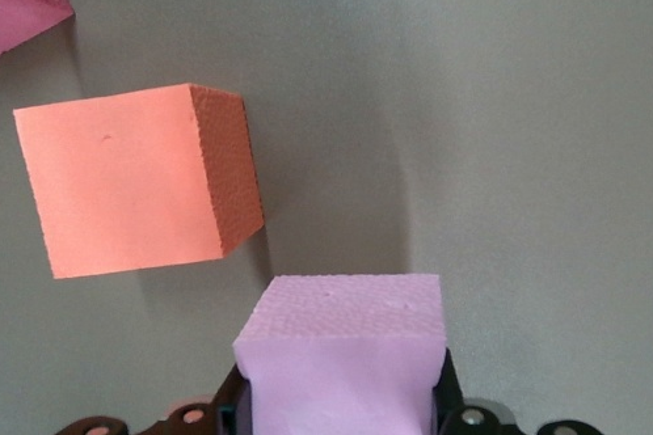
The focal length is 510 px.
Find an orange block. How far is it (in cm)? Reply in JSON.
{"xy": [138, 194], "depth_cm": 17.2}
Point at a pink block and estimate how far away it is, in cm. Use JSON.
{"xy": [341, 338], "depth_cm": 12.9}
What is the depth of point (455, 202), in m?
0.230
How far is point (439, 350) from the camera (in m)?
0.128
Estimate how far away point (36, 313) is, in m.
0.244
